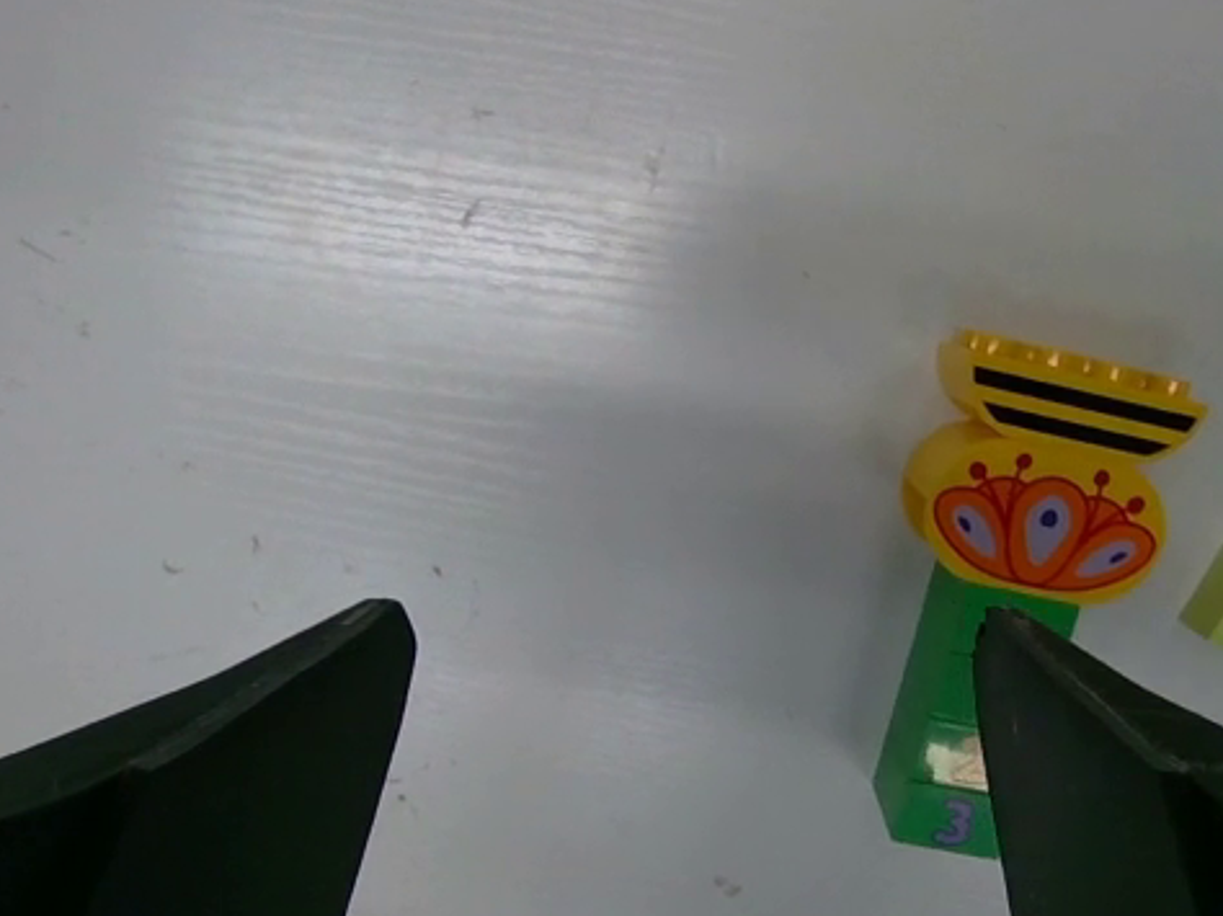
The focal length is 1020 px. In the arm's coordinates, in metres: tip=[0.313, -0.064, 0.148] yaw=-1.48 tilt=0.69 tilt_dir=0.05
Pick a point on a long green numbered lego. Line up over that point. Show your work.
Long green numbered lego: at (932, 770)
Where the gripper would land: (679, 481)
Error right in the picture ≈ 0.068 m
Error up in the picture ≈ -0.076 m
Picture right, in the arm's axes = (cos(yaw), sin(yaw)) = (cos(-1.48), sin(-1.48)) = (0.091, -0.996)
Picture up, in the arm's axes = (-sin(yaw), cos(yaw)) = (0.996, 0.091)
Move = error right · picture right + error up · picture up = 0.068 · (0.091, -0.996) + (-0.076) · (0.996, 0.091) = (-0.070, -0.075) m
New position = tip + move = (0.313, -0.064) + (-0.070, -0.075) = (0.243, -0.139) m
Distance to move = √((-0.070)² + (-0.075)²) = 0.103 m
Lined up to begin with (within 0.02 m)? 0.103 ≥ 0.02, so no
